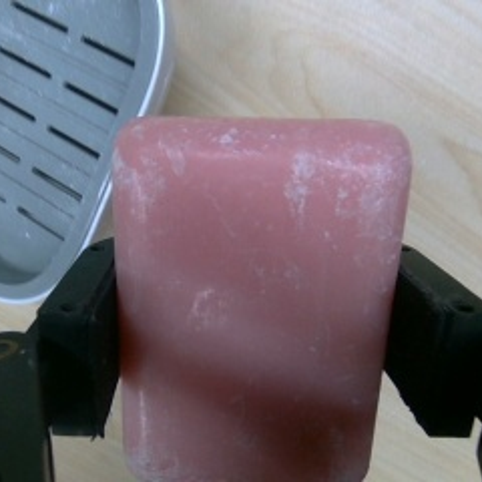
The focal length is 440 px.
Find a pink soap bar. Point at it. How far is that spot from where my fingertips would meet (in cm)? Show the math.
Where the fingertips would meet: at (242, 266), depth ~ 11.2 cm
Pink soap bar: at (260, 203), depth ~ 7.2 cm
Ahead = object depth - fingertip depth = 7.2 - 11.2 = -4.0 cm
Right of the fingertips ~ 0.0 cm
Down from the fingertips ~ -1.3 cm
Distance = sqrt(ahead**2 + right**2 + down**2) = sqrt((-4.0)**2 + 0.0**2 + (-1.3)**2) = 4.2 cm
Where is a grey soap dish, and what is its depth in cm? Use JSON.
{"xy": [1, 85], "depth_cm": 16.1}
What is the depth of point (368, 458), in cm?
8.6
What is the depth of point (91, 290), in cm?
7.7
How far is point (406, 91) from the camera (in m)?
0.180
